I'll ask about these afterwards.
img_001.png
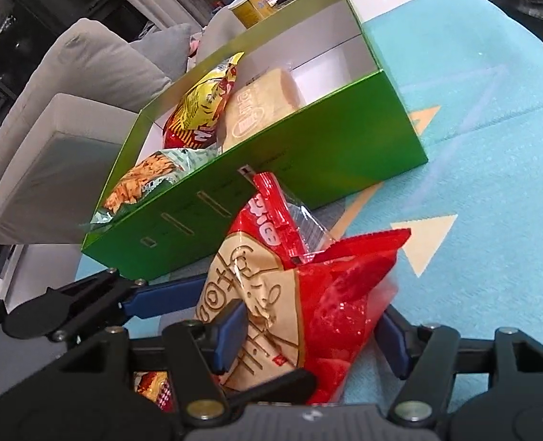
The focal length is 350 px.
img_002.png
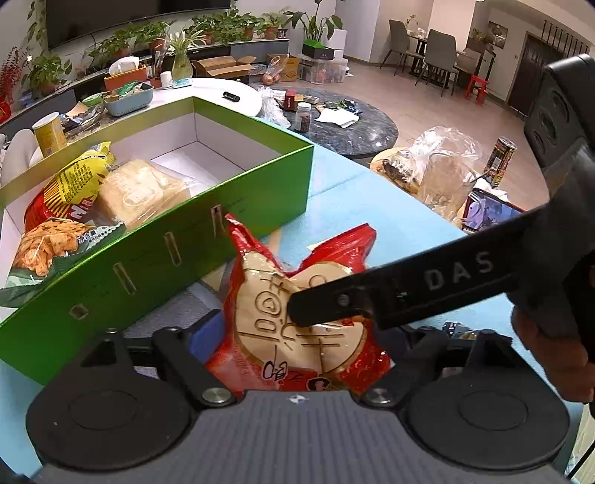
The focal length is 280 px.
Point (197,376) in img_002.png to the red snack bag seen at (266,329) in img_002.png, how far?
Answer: 6.3 cm.
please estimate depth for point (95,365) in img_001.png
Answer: 7.9 cm.
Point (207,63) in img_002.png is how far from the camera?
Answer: 174.3 cm.
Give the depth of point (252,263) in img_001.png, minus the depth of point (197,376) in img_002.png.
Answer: 8.4 cm.
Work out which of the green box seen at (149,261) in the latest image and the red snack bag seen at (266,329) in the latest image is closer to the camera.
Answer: The red snack bag.
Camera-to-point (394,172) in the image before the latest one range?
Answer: 19.7 cm.
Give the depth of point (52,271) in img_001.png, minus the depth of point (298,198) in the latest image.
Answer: 85.9 cm.
